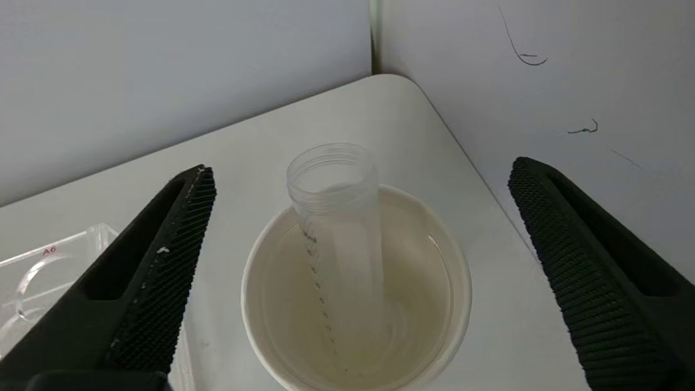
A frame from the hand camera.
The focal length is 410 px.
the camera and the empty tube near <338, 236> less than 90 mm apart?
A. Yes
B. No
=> B
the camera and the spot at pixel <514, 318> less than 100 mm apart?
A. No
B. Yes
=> A
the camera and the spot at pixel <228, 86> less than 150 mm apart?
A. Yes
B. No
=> B
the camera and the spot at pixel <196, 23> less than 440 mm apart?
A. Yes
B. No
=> A
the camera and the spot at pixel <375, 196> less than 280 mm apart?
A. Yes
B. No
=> A
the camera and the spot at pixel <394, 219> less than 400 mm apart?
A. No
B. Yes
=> B
